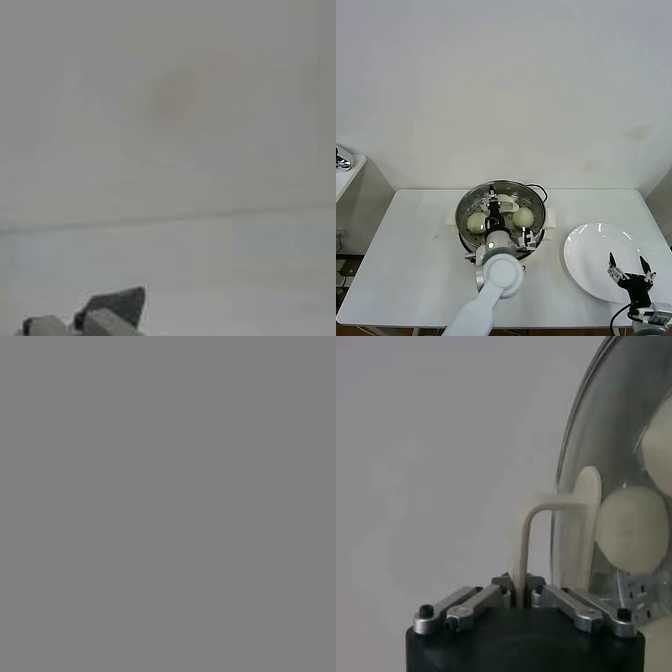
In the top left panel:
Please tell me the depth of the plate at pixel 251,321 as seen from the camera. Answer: 0.433 m
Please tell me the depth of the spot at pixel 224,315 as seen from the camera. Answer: 0.440 m
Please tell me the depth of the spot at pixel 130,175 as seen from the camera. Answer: 0.670 m
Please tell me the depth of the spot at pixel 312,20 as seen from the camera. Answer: 0.631 m
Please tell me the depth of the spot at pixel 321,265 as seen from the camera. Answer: 0.547 m
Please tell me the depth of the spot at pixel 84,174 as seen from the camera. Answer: 0.667 m
